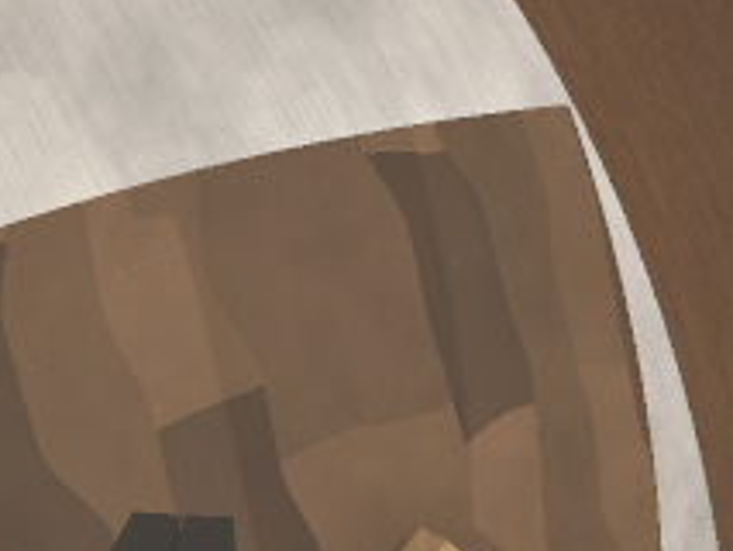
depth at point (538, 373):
11.0 inches
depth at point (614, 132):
51.7 inches
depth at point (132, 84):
8.6 inches
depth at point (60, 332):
7.7 inches
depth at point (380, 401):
9.6 inches
